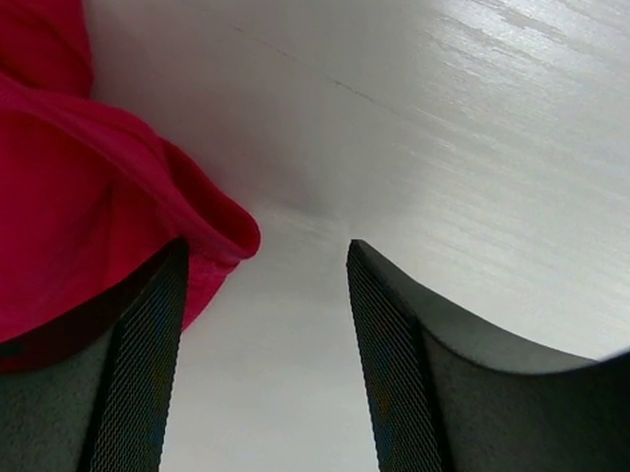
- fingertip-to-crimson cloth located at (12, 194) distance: 6.8 cm
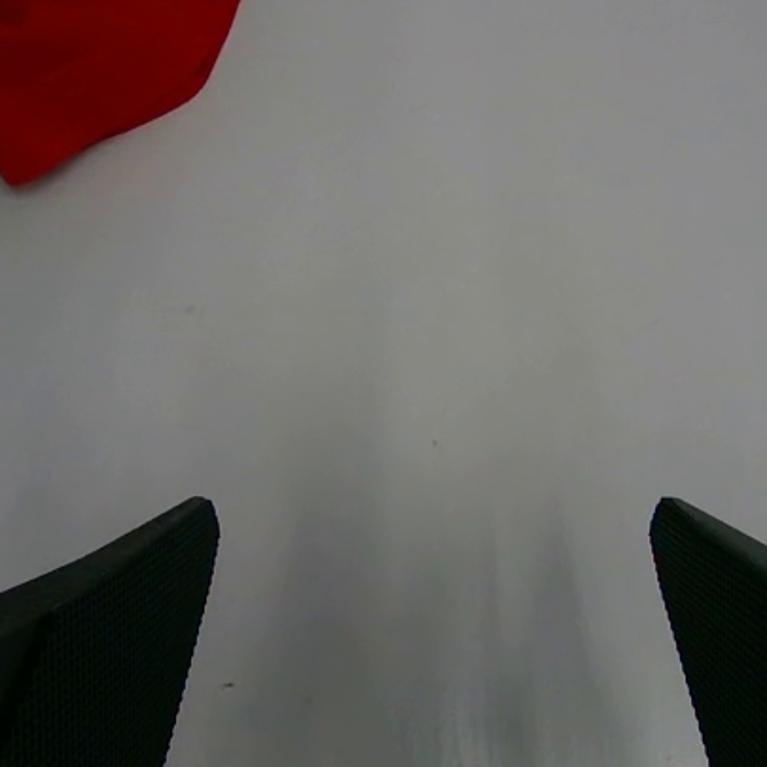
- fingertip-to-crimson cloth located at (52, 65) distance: 18.5 cm
